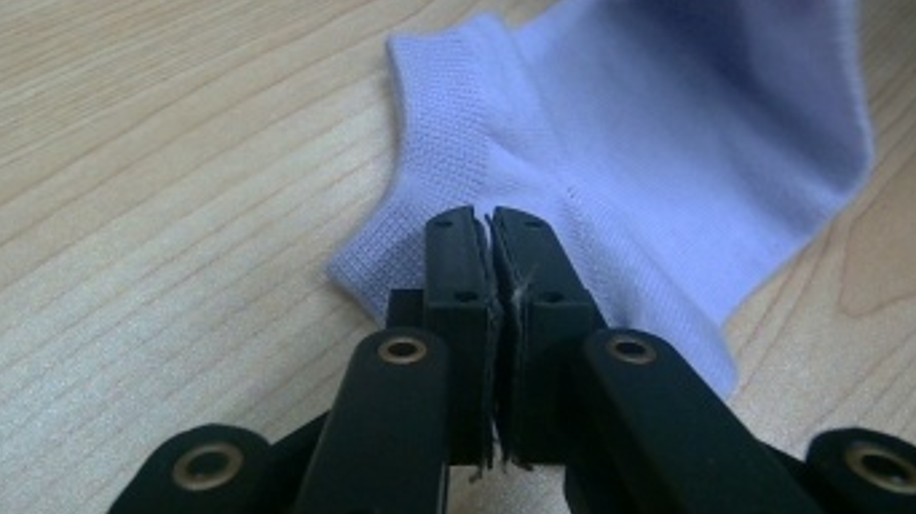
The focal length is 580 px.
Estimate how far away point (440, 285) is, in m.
0.08
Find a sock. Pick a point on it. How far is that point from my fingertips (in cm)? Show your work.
Where the fingertips would meet: pixel (478, 279), depth ≈ 11.4 cm
Sock: pixel (654, 119), depth ≈ 12.8 cm
Forward = object depth - fingertip depth = 12.8 - 11.4 = 1.4 cm
Right of the fingertips ≈ 4.0 cm
Down from the fingertips ≈ -3.4 cm
Total distance = √(forward² + right² + down²) = √(1.4² + 4.0² + (-3.4)²) = 5.4 cm
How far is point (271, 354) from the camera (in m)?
0.10
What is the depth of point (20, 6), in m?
0.14
